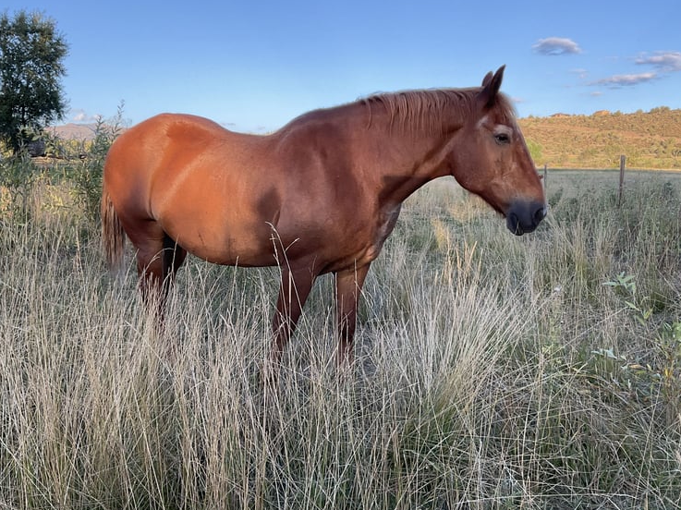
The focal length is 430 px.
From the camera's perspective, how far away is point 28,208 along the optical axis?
535cm

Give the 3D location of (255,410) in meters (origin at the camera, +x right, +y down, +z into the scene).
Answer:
(-0.41, 0.75, 2.06)

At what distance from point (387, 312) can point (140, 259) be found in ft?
6.83

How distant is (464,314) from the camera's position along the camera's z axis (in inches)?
105

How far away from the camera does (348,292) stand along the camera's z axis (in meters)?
2.74

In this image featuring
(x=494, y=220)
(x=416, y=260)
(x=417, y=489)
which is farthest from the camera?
(x=494, y=220)

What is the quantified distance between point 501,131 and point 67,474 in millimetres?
2373

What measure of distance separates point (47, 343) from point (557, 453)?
2.49 metres

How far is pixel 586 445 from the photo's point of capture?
6.44ft

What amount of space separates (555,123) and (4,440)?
2520 inches

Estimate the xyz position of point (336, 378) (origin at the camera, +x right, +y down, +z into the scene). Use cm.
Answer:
(-2, 55, 191)

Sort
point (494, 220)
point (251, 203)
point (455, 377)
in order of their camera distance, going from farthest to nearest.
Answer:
point (494, 220) → point (251, 203) → point (455, 377)

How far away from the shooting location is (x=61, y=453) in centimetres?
148

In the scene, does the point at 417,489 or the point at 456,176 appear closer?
the point at 417,489

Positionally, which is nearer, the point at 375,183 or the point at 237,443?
the point at 237,443

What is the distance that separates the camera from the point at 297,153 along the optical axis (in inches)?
98.7

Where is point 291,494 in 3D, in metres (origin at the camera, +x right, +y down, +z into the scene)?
(-0.19, 0.91, 1.62)

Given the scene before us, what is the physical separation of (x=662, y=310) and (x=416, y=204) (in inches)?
281

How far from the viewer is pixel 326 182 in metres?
2.40

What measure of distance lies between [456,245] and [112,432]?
446cm

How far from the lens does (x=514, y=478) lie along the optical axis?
1760mm

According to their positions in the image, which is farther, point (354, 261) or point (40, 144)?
point (40, 144)

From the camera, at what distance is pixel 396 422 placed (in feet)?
5.95
